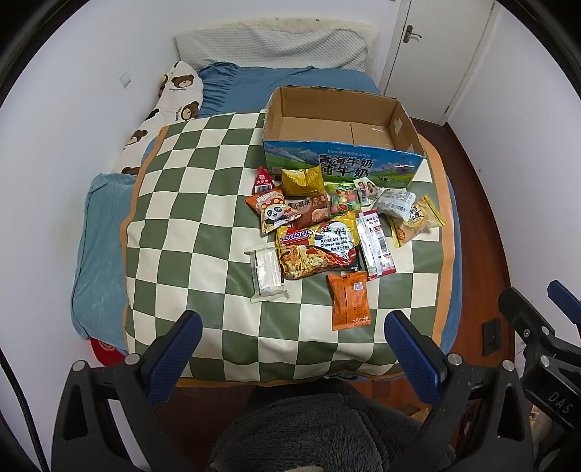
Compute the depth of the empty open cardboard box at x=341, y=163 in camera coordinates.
0.314 m
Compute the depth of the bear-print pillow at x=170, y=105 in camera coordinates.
1.029 m
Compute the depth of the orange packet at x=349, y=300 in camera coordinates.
0.288 m
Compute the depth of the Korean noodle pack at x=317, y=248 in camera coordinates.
0.300 m
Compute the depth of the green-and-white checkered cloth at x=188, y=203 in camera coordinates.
0.349 m
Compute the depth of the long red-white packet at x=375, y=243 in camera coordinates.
0.306 m
